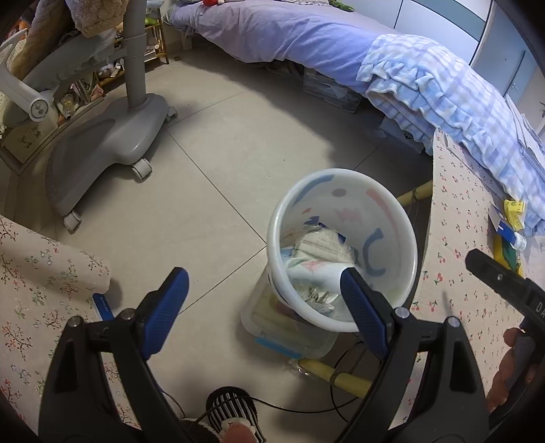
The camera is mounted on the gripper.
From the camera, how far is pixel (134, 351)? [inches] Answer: 1.9 in.
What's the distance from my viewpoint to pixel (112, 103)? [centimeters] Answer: 64.0 cm.
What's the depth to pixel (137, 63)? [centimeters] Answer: 45.0 cm.
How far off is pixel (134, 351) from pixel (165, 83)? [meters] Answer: 1.219 m.
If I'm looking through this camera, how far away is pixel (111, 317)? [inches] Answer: 14.7 in.
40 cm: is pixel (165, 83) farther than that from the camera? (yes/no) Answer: Yes.
